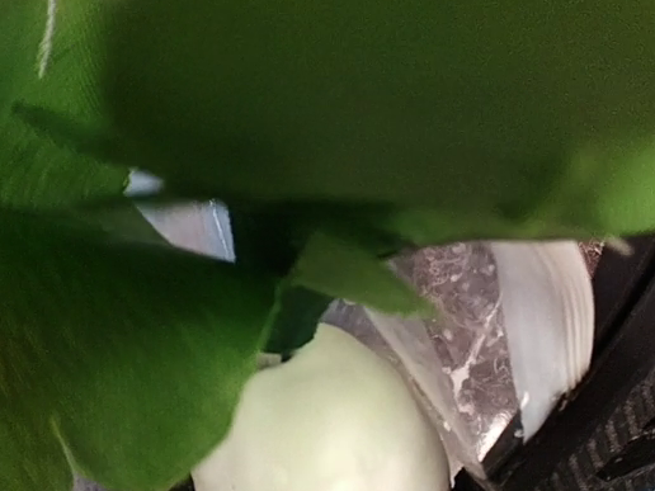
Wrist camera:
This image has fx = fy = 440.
Determine whether the spot at (220,489) is positioned at a distance of less than 5 centimetres from the camera. Return a boolean.
false
Determine whether the spot at (315,352) is positioned at a distance of less than 3 centimetres from the camera. Return a boolean.
false
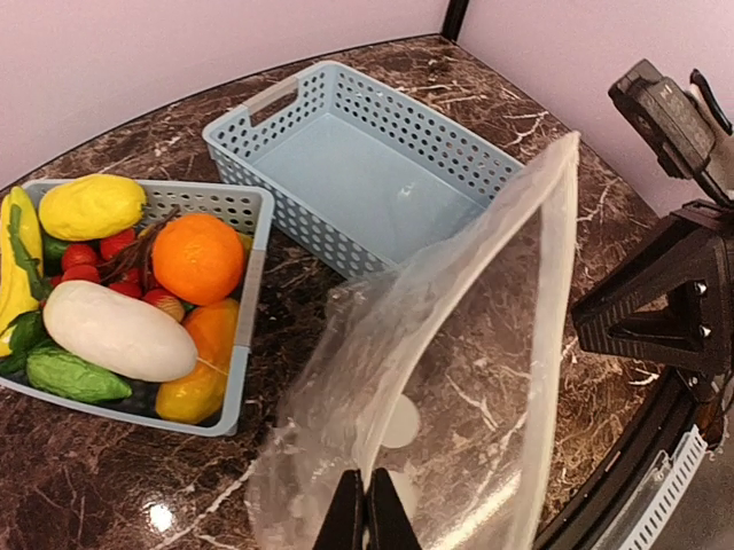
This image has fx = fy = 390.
Determine whether the spot at (53,83) is positioned at a distance of less than 80 centimetres from the camera. Return a boolean.
true
Determine whether the spot at (208,327) is positioned at a distance of less than 10 centimetres from the camera. Return a boolean.
false
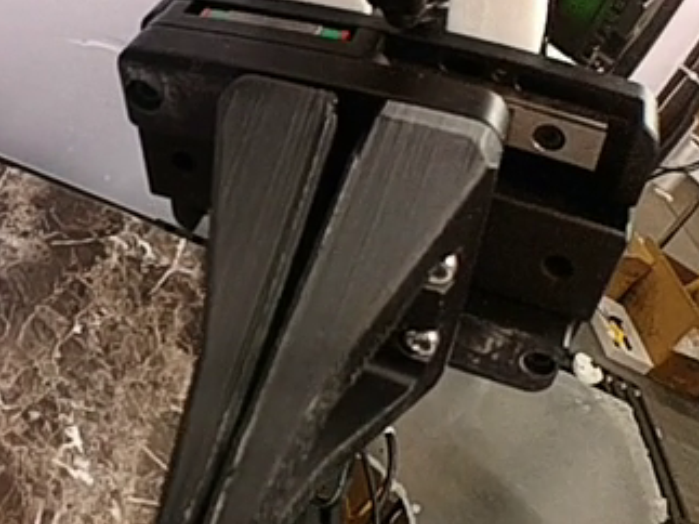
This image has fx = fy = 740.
Determine whether the spot at (362,403) is positioned at a distance of less than 20 centimetres from the camera. Return a boolean.
true
Determine whether the spot at (120,436) is positioned at a distance of less than 88 centimetres from the camera. Return a boolean.
true
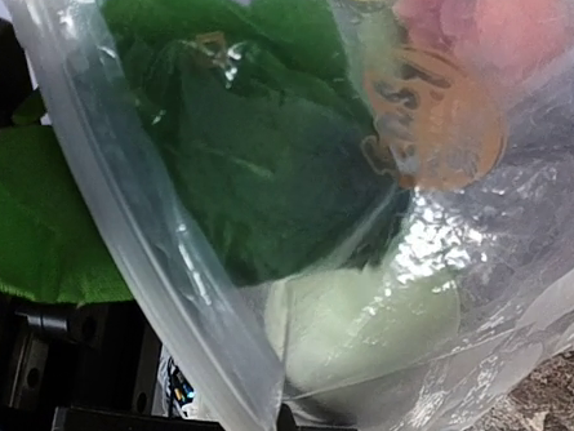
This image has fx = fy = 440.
Determine whether the spot at (537,401) is positioned at a distance of less than 10 centimetres from the camera. Return a boolean.
false
Determine whether the spot at (47,330) is positioned at a distance of less than 20 centimetres from the camera. Return a boolean.
true
